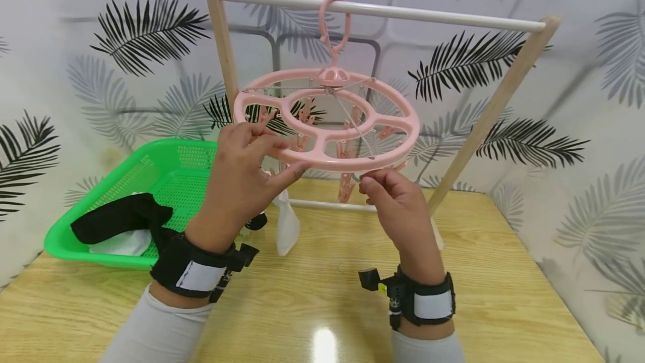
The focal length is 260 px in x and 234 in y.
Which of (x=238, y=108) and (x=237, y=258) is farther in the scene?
(x=238, y=108)

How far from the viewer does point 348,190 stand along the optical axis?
38.6 centimetres

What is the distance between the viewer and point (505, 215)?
66.7 centimetres

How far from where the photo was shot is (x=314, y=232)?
1.898 feet

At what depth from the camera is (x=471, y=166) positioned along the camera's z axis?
0.700 metres

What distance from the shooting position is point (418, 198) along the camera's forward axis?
315 millimetres

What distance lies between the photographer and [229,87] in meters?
0.404

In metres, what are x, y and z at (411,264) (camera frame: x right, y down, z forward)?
(0.108, 0.109, 0.310)

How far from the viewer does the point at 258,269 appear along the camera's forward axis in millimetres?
502

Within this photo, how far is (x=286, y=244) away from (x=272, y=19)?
1.419 feet

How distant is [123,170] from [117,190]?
54 mm

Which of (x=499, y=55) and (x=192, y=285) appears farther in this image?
(x=499, y=55)

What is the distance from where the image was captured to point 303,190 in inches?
28.02

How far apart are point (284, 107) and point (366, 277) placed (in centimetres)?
30.5

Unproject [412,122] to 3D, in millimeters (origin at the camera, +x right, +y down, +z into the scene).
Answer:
(142, -103, 405)

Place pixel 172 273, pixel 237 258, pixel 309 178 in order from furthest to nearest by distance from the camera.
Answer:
pixel 309 178 > pixel 237 258 > pixel 172 273

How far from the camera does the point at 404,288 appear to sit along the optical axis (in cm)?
31.6

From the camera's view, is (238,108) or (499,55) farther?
(499,55)

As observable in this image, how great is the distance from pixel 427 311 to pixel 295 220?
254 mm

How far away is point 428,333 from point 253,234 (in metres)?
0.380

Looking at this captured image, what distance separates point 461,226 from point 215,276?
22.77 inches

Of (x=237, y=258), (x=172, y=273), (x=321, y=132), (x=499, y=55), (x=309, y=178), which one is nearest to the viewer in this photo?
(x=172, y=273)

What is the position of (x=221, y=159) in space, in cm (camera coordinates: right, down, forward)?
(-10.7, -2.7, 28.0)
